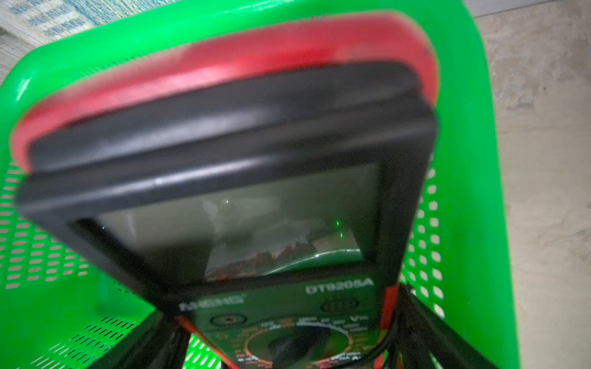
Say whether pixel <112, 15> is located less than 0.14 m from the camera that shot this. No.
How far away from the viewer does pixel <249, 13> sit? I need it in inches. Around 5.4 in.
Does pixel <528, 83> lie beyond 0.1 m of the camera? Yes.
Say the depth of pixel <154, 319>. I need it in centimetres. Around 6.9 cm.
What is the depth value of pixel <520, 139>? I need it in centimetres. Around 16.0 cm.
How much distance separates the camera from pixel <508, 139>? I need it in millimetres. Around 163 mm.
